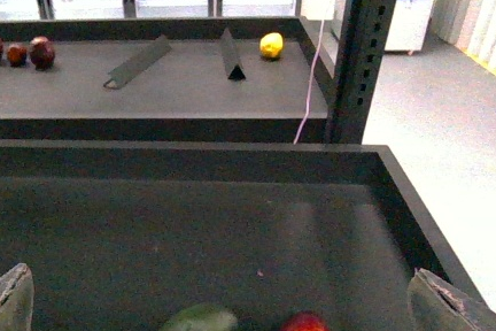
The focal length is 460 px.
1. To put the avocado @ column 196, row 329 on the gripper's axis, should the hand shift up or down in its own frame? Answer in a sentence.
Move down.
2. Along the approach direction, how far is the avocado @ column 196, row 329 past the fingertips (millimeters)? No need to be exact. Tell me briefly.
Approximately 283 mm.
